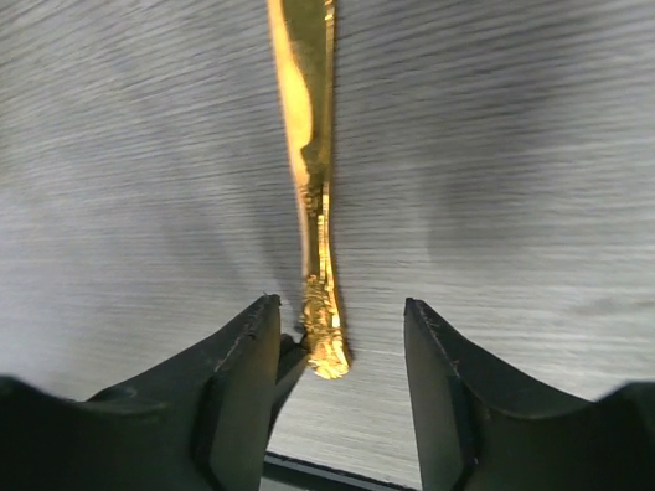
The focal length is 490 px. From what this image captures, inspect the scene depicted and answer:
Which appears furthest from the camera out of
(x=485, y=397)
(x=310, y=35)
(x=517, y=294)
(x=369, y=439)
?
(x=369, y=439)

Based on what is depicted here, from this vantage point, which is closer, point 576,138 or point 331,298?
point 576,138

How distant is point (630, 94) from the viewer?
10.7 centimetres

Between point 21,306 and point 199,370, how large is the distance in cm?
33.0

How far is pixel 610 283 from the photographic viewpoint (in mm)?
139

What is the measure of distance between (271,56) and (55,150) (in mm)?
129

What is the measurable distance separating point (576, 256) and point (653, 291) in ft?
0.078

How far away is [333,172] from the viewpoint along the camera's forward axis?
15.9cm

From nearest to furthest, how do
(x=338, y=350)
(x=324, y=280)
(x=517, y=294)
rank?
(x=517, y=294) → (x=324, y=280) → (x=338, y=350)

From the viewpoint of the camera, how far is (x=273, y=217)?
0.184 meters

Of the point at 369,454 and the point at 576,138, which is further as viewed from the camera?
the point at 369,454

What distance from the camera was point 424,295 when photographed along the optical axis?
175 millimetres

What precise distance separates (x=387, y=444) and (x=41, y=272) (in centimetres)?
22.9

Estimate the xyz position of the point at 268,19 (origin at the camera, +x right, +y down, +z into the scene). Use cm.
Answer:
(-1.6, -6.3, 13.5)

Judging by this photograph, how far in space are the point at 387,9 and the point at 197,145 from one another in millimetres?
88

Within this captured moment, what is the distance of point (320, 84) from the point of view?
0.138 metres

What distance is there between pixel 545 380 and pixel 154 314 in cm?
20.2

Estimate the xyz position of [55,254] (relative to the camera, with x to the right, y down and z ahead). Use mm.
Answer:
(-154, 5, 280)

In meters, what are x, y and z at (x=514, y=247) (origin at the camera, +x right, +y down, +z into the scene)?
(0.057, 0.001, 0.146)

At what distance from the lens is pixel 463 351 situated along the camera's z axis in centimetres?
9.6

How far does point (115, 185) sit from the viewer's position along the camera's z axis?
0.214 metres

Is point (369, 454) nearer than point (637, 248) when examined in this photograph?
No

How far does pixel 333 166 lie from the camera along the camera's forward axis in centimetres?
15.7
